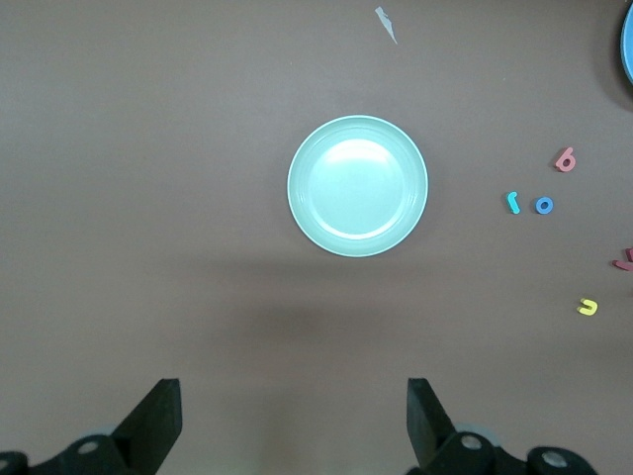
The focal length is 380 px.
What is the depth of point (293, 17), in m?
0.525
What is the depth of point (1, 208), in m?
0.570
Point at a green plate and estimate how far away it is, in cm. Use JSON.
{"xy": [357, 175], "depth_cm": 55.5}
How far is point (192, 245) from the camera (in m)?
0.579
